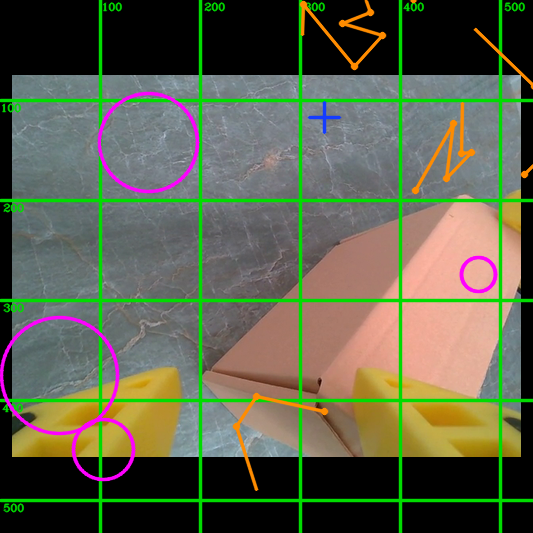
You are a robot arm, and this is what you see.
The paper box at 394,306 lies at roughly 119 mm from the camera.
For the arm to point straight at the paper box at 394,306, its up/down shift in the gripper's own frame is 6 mm up.
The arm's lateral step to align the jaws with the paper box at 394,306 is 49 mm right.
